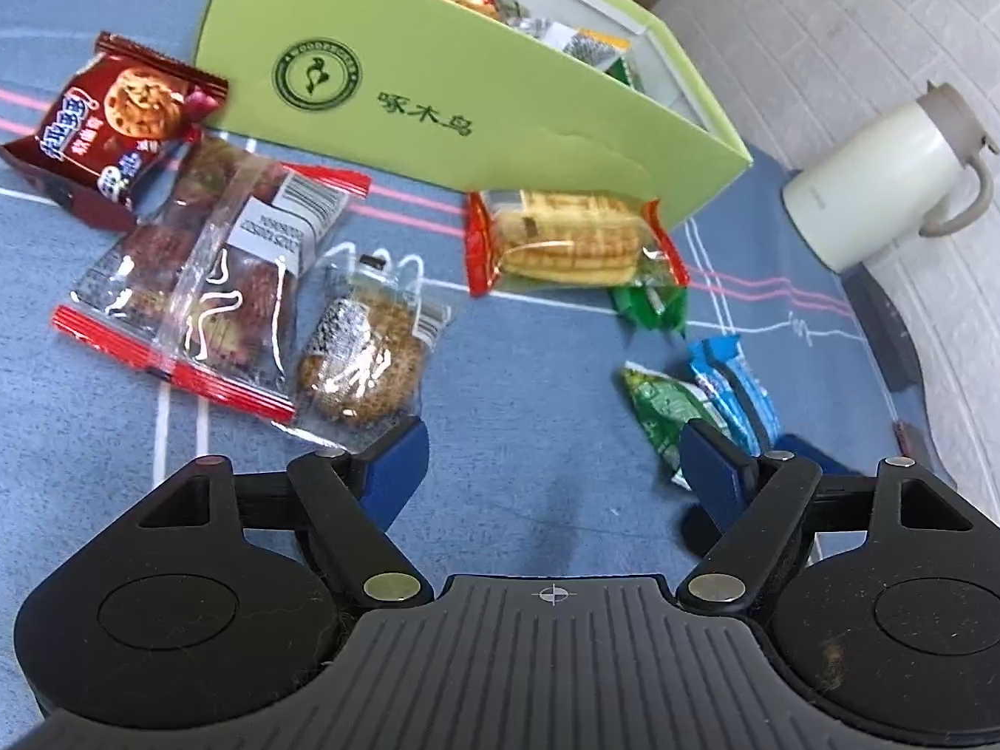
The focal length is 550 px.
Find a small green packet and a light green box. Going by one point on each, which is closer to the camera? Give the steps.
Small green packet: at (649, 307), depth: about 27.9 cm
Light green box: at (474, 79), depth: about 21.3 cm
Comparison: 21.3 < 27.9
Closer: light green box
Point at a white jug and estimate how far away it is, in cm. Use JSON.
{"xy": [881, 189], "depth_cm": 53.5}
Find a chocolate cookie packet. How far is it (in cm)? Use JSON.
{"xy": [128, 115], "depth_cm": 14.1}
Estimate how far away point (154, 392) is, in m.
0.133
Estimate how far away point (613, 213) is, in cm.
26.9
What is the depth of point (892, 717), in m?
0.035
